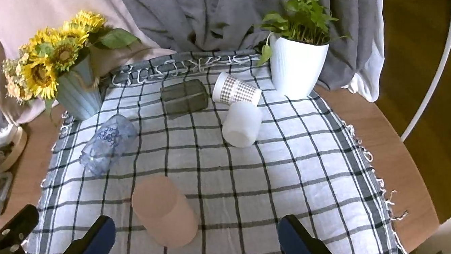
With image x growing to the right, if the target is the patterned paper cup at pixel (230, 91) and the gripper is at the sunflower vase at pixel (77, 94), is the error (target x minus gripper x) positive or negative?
positive
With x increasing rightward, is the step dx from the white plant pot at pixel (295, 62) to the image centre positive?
no
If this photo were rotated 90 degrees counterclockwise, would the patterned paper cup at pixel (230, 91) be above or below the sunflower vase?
above
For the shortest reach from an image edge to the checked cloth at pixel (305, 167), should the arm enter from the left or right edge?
right
